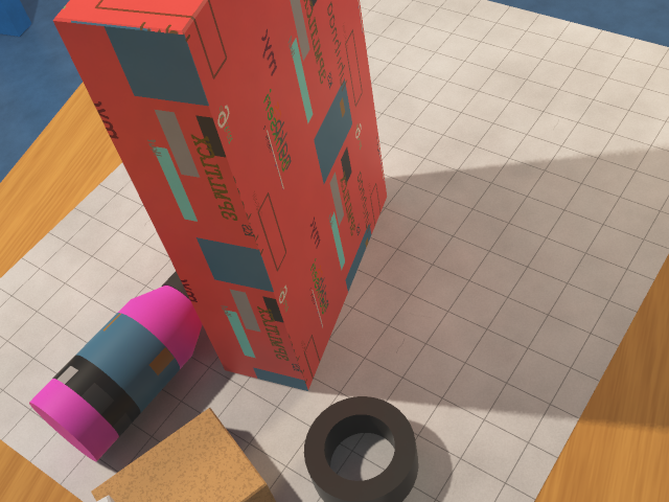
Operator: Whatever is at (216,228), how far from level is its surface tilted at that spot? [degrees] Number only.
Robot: 90
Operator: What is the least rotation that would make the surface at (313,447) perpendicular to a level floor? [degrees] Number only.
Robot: 90
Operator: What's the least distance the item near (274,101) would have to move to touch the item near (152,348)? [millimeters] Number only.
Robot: 10
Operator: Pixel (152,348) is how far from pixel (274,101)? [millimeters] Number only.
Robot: 150
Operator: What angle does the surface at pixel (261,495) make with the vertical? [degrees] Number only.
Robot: 1
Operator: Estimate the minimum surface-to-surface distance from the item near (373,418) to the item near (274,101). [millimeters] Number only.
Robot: 23
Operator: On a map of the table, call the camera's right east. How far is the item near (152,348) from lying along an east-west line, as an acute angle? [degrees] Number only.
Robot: 54
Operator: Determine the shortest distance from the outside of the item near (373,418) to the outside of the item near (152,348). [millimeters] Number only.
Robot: 77
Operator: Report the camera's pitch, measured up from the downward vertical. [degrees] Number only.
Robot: 39
